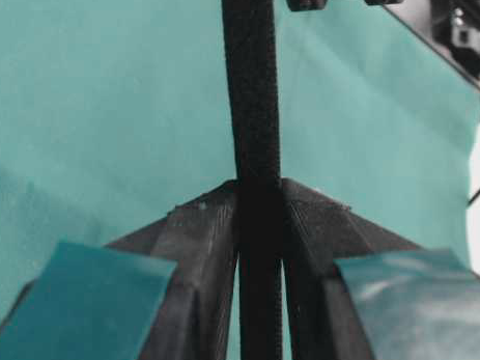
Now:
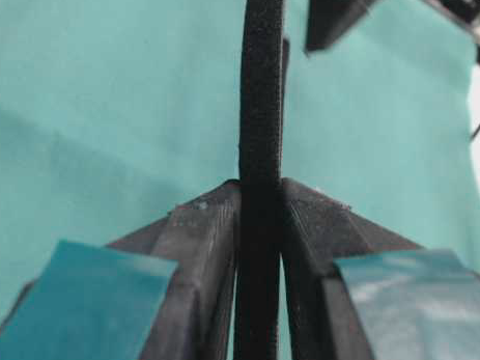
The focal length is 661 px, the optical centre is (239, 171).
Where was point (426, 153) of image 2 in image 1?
[421, 217]
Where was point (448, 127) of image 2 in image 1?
[446, 189]
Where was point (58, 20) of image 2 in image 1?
[48, 50]
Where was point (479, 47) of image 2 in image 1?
out of view
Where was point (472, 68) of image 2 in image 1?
[476, 127]
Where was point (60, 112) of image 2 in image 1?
[38, 155]
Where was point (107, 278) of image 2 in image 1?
on the gripper
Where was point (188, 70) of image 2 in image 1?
[181, 113]
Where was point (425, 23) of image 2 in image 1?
[433, 75]
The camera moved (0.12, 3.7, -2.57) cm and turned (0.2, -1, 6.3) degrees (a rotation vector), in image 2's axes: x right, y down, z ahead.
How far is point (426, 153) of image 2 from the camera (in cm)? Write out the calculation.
Same point in image 1: (421, 217)
Lens distortion: small
Without the rotation = (421, 217) rotated by (-0.2, 1, -6.3) degrees = (438, 199)
Disparity in y = 199 - 153 = 46 px
Pixels from centre = 199 - 171 = 28 px
Depth = (focal length * move down - pixels from centre * move ahead) / disparity = (661 * 3.7 - 28 * (-2.57)) / 46 = (2445.7 - (-71.96)) / 46 = 2517.66 / 46 = 54.7 cm
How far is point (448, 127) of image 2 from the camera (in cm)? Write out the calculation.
Same point in image 1: (446, 189)
Lens distortion: small
Without the rotation = (446, 189) rotated by (-0.2, 1, -6.3) degrees = (460, 168)
Disparity in y = 168 - 127 = 41 px
Pixels from centre = 168 - 171 = -3 px
Depth = (focal length * move down - pixels from centre * move ahead) / disparity = (661 * 3.7 - (-3) * (-2.57)) / 41 = (2445.7 - 7.71) / 41 = 2437.99 / 41 = 59.5 cm
